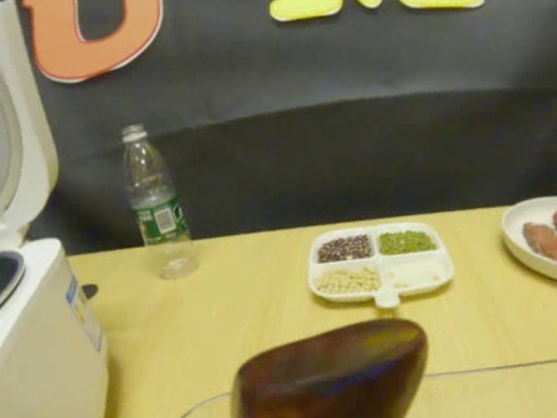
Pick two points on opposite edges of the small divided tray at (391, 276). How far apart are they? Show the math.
Physical span ≈ 16.8 cm
Edge pixels: (307, 265), (453, 265)
Apparent span = 453 − 307 = 146 px
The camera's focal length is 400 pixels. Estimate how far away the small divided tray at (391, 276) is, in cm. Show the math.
Distance from the camera = focal length × physical span / apparent span = 400 × 16.8 / 146 = 46.0 cm
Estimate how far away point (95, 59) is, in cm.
52.3
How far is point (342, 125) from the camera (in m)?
0.606
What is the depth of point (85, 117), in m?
0.576
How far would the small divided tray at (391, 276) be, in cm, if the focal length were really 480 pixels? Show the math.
Distance from the camera = focal length × physical span / apparent span = 480 × 16.8 / 146 = 55.2 cm
